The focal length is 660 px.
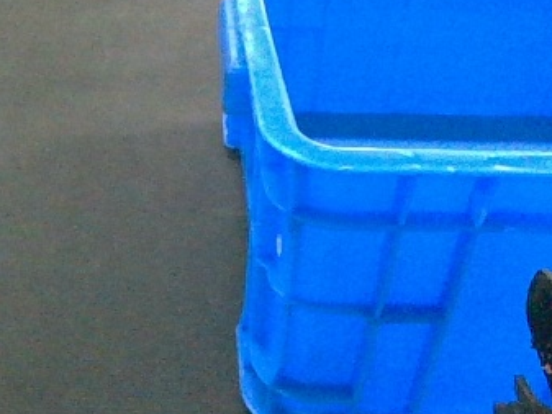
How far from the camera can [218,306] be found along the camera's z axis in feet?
1.37

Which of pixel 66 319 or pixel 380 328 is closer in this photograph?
pixel 380 328

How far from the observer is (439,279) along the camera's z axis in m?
0.29

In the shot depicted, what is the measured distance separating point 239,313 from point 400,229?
17.2 centimetres

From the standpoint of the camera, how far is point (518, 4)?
1.846 ft

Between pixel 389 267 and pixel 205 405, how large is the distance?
0.14 metres

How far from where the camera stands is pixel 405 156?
250 mm

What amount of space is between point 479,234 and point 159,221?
265mm

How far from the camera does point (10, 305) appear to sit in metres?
0.40

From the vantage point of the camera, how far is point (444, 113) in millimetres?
621

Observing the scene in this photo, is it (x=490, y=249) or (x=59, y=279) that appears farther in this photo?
(x=59, y=279)

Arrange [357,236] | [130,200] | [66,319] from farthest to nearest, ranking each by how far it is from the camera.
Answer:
[130,200], [66,319], [357,236]

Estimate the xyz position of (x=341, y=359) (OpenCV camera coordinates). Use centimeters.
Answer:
(2.9, 7.0, 31.7)

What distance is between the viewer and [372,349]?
1.011ft

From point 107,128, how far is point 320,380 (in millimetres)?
347

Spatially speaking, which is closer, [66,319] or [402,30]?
[66,319]

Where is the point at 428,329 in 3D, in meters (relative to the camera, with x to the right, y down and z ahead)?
(0.066, 0.053, 0.307)

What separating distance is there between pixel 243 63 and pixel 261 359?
0.15 meters

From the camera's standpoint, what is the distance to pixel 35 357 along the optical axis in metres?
0.37

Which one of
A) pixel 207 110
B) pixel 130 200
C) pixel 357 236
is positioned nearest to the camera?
pixel 357 236

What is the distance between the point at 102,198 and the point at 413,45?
0.965 ft

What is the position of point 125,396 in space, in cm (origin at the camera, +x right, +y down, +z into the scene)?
(-8.1, 10.2, 36.0)

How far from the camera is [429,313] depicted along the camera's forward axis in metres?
0.30
